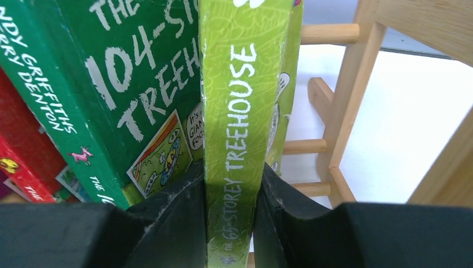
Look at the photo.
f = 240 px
Which way should the end effector shift to line up with the green book near (101,64), left or right?
left
